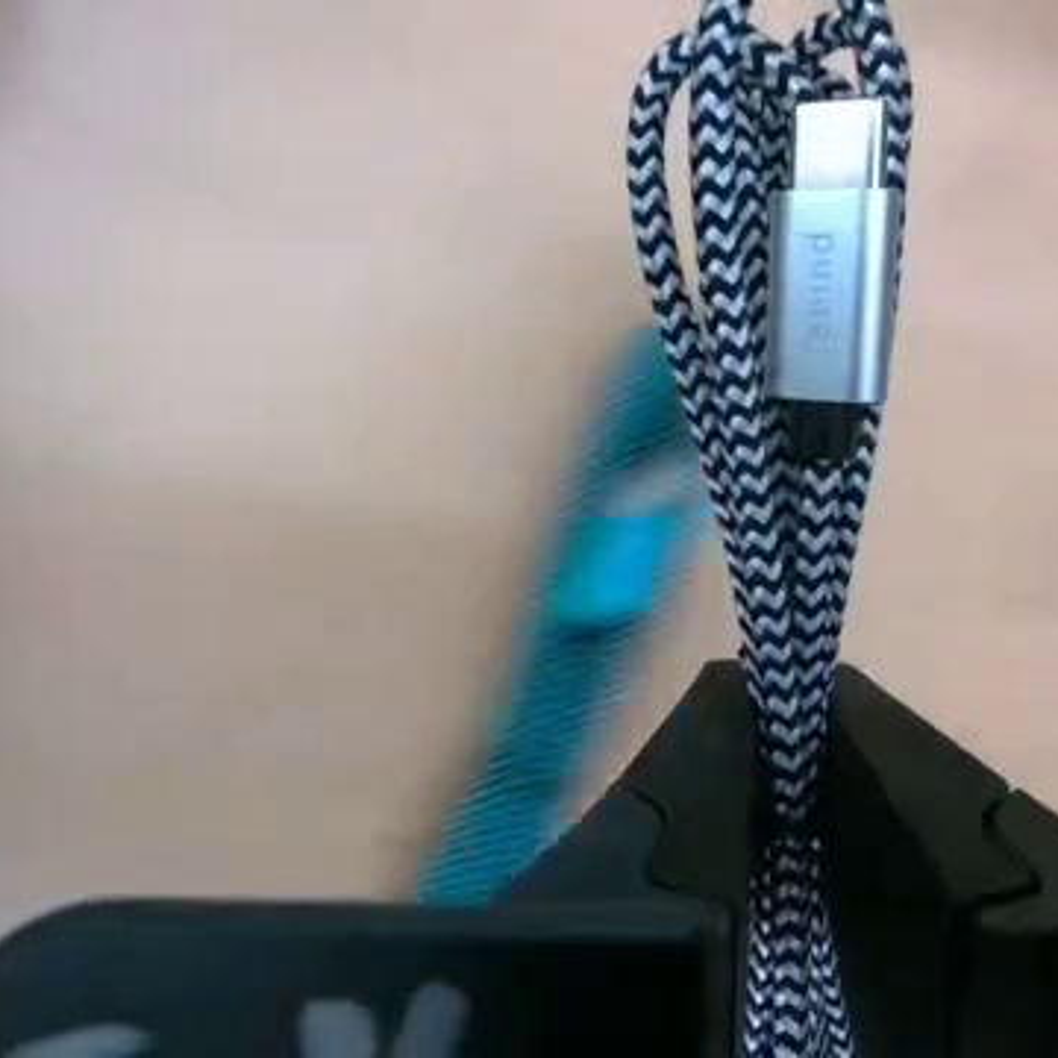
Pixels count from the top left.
### How wide does the silver plug at (830, 280) measure? A rough figure will do. Tell me briefly.
Approximately 1 centimeter.

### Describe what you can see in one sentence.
A black gripper holds a bundled navy and white braided cable with a silver USB-C connector above a blurry pale tan surface, where a blurred teal and blue item lies.

### How much length does the silver plug at (830, 280) have? A rough figure will do. Tell me briefly.
Best guess, 3 centimeters.

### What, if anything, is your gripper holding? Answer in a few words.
A bundled braided cable.

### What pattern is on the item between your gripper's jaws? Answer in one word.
Zigzag

